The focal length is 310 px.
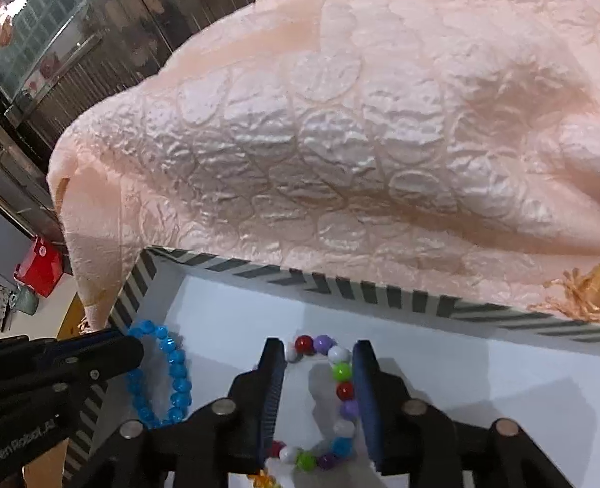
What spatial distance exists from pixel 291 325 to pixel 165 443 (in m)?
0.104

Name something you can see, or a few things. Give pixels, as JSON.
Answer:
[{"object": "multicolour bead bracelet", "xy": [342, 391]}]

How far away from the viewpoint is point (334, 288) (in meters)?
0.136

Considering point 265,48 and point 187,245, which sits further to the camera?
point 187,245

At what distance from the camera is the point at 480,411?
0.106m

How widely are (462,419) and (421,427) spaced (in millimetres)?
65

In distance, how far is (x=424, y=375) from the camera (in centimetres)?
12.5

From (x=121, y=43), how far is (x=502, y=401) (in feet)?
2.292

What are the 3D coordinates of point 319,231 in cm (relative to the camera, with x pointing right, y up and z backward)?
(1.1, 0.7, -17.4)

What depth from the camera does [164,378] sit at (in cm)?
16.7

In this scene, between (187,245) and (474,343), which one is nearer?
(474,343)

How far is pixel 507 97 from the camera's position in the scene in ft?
0.304

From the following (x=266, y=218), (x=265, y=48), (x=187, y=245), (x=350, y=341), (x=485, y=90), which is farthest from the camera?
(x=187, y=245)

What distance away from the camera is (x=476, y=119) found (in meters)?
0.093

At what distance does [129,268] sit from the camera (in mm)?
192

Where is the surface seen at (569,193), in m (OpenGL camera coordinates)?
(0.127, 0.028, -0.104)

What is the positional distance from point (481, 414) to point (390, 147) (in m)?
0.121

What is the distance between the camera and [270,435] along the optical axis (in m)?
0.076
